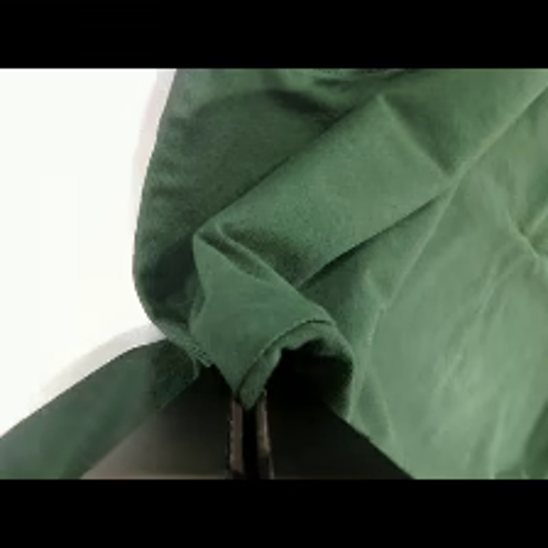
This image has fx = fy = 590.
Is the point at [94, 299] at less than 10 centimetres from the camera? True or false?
false
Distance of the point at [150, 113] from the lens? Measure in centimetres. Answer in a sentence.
The point at [150, 113] has a depth from the camera of 18.5 centimetres.
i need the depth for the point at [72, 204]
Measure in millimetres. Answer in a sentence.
The estimated depth of the point at [72, 204] from the camera is 180 millimetres.
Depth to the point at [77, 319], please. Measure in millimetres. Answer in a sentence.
The camera sees the point at [77, 319] at a depth of 193 millimetres.
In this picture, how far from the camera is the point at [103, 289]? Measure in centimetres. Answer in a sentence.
The camera is separated from the point at [103, 289] by 19.6 centimetres.
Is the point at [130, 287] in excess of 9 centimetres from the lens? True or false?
true
